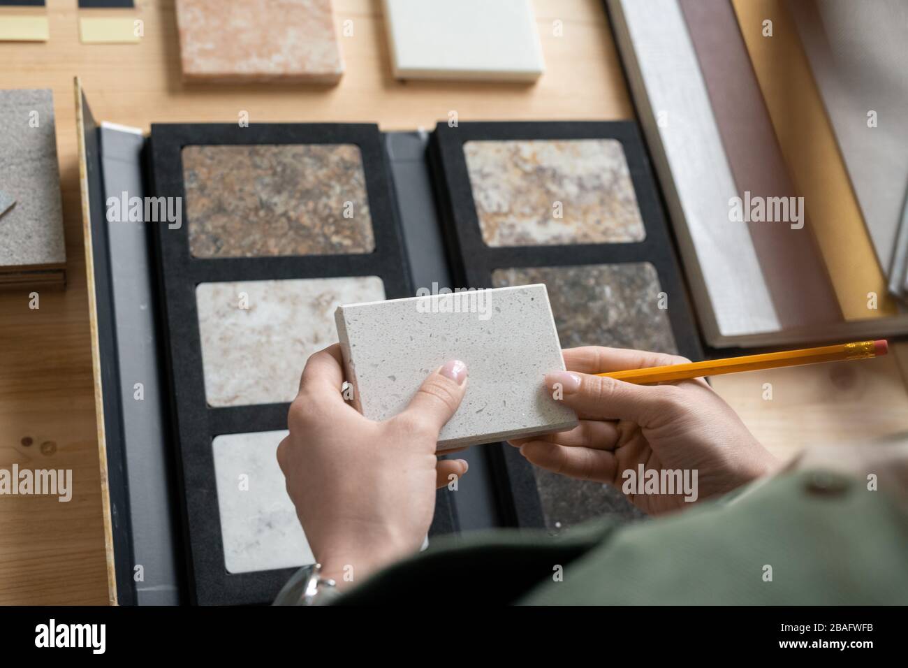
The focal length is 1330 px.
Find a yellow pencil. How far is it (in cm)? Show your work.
Location: (752, 363)
Edges: (596, 374), (888, 347)
Span in pixels = √((888 - 596)² + (374 - 347)²) = 293 px
Physical span ≈ 14.1 cm
Distance = focal length × physical span / span in pixels = 1330 × 14.1 / 293 = 64.0 cm
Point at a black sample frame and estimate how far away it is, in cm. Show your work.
Location: (249, 269)
Edges: (202, 600), (285, 124)
Span in pixels = √((285 - 202)² + (600 - 124)²) = 483 px
Physical span ≈ 28.5 cm
Distance = focal length × physical span / span in pixels = 1330 × 28.5 / 483 = 78.5 cm
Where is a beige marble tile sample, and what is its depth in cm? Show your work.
Location: (277, 200)
Edges: (186, 196), (368, 204)
Span in pixels = √((368 - 186)² + (204 - 196)²) = 182 px
Physical span ≈ 11.4 cm
Distance = focal length × physical span / span in pixels = 1330 × 11.4 / 182 = 83.3 cm
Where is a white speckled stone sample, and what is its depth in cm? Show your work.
Location: (471, 338)
Edges: (339, 338), (561, 369)
Span in pixels = √((561 - 339)² + (369 - 338)²) = 224 px
Physical span ≈ 10.3 cm
Distance = focal length × physical span / span in pixels = 1330 × 10.3 / 224 = 61.2 cm
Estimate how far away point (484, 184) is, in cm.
87.4
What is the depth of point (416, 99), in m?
0.934
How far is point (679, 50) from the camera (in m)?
0.975
